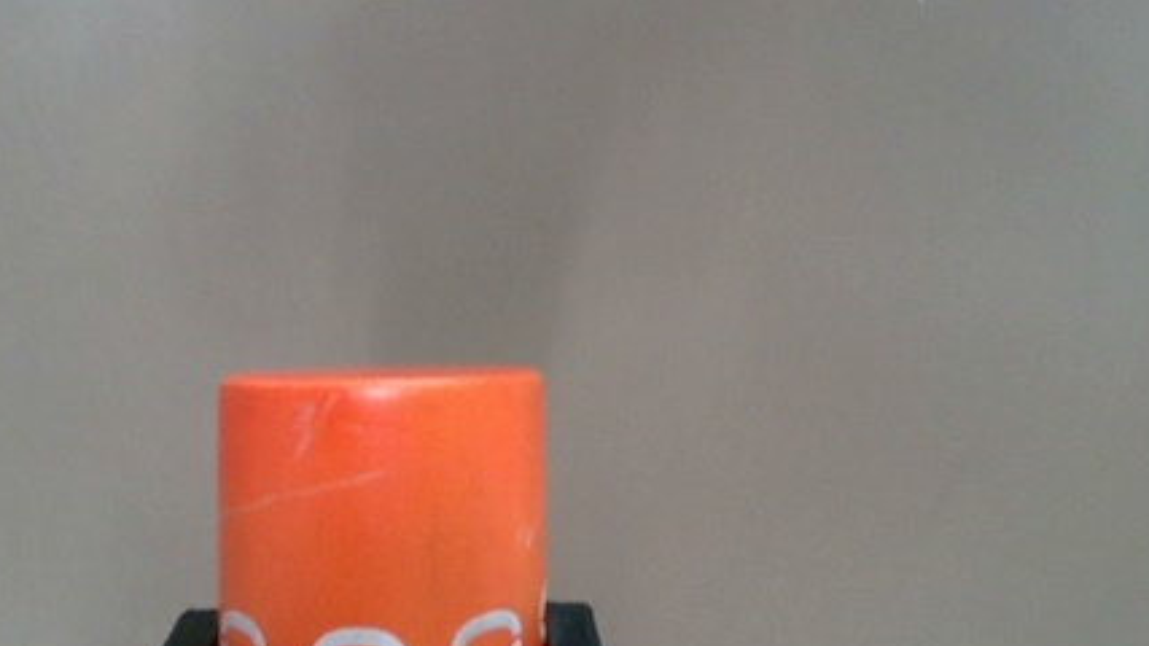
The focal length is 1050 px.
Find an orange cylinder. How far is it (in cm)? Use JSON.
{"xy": [380, 604], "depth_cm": 12.5}
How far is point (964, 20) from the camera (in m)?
0.306
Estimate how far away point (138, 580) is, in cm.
25.2
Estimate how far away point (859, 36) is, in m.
0.298
